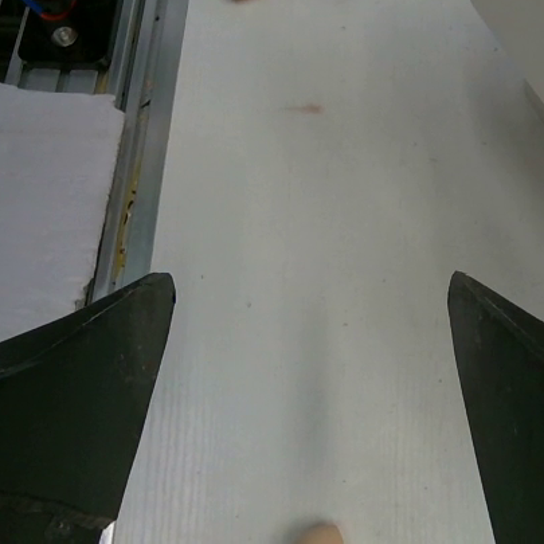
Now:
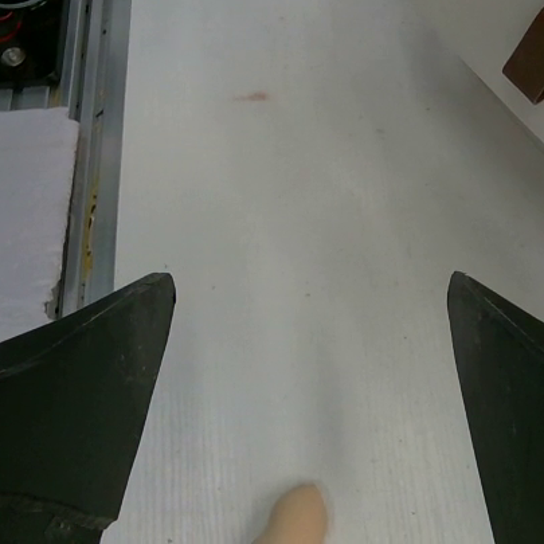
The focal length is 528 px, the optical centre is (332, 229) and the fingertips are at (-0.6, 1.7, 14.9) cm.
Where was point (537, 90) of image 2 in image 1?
out of view
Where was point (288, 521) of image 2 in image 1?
out of view
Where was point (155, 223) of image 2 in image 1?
[193, 228]
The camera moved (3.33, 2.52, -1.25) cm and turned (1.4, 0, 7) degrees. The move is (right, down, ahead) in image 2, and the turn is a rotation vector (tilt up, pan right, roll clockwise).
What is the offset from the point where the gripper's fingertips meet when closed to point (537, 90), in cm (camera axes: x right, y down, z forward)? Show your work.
Match in image 1: out of view, so can't triangulate
Estimated depth ≈ 21.2 cm
Right of the camera = (x − centre x) × depth ÷ focal length = (537 − 332) × 21.2 ÷ 528 = 8.2 cm
Down from the camera = (y − centre y) × depth ÷ focal length = (90 − 229) × 21.2 ÷ 528 = -5.6 cm
From the fingertips = (right, down, depth) − fingertips = (8.2, -5.6, 21.2) − (-0.6, 1.7, 14.9) = (8.8, -7.3, 6.3) cm
Would closing now pinch that exact spot? no
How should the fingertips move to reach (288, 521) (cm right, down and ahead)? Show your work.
Match in image 1: out of view, so can't triangulate
Estimated depth ≈ 28.7 cm
Right of the camera ≈ -2.4 cm
Down from the camera ≈ 16.1 cm
From the fingertips = (right, down, depth) − fingertips = (-2.4, 16.1, 28.7) − (-0.6, 1.7, 14.9) = (-1.8, 14.4, 13.8) cm
Would closing now pinch that exact spot? no
